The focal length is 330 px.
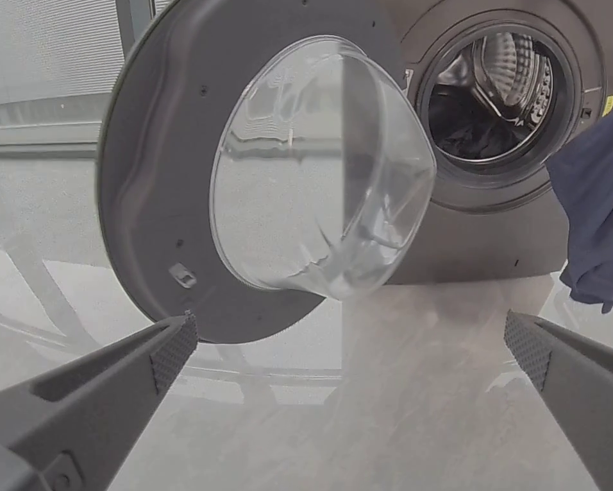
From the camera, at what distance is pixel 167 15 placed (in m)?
0.185

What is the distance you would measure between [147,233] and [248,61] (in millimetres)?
152

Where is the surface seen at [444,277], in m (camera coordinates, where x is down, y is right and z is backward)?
(0.089, 0.330, -0.787)

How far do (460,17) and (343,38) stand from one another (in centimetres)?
26.6

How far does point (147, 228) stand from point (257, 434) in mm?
506

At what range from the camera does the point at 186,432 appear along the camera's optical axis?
60.0 cm

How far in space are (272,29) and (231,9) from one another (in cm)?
4.4

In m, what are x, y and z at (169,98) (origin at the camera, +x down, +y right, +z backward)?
(-0.094, -0.096, -0.204)

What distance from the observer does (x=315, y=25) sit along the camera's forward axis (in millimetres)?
264

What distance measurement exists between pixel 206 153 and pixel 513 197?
0.631 metres

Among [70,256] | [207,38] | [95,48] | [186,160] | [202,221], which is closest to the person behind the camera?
[207,38]

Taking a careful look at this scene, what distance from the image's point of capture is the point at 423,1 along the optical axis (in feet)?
1.285

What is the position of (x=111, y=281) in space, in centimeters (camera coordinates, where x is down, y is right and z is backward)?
(11.7, -52.1, -85.9)

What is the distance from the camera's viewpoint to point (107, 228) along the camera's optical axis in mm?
228

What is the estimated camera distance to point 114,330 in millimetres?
754

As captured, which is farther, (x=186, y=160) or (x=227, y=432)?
(x=227, y=432)

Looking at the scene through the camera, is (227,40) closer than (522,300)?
Yes

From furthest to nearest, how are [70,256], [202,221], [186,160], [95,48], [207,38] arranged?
1. [95,48]
2. [70,256]
3. [202,221]
4. [186,160]
5. [207,38]

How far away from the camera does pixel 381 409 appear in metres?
0.612

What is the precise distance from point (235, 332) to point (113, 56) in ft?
4.404

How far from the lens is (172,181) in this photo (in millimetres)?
237

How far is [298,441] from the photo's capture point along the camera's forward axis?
58.4cm

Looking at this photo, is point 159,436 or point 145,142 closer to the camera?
point 145,142
